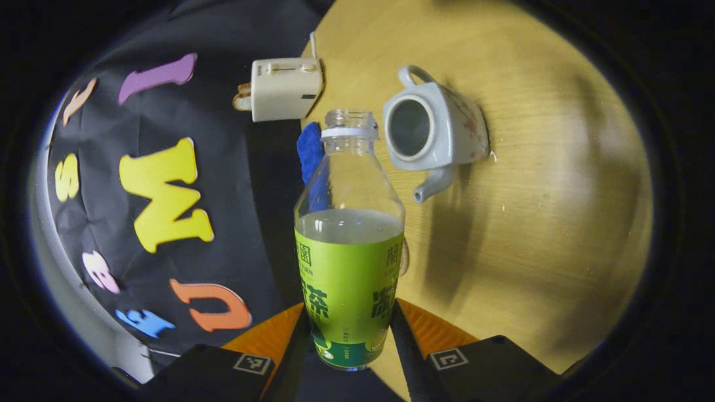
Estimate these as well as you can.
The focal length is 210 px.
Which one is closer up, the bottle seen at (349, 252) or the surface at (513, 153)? the bottle seen at (349, 252)
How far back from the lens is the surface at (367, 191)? 9.6 cm
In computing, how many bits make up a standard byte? Eight bits
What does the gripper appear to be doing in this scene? It seems to be handling an open drink, perhaps to pour it or move it.
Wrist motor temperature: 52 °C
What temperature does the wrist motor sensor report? 52 °C
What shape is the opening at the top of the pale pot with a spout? The opening is round.
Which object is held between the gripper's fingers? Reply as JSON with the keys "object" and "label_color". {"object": "bottle", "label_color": "green"}
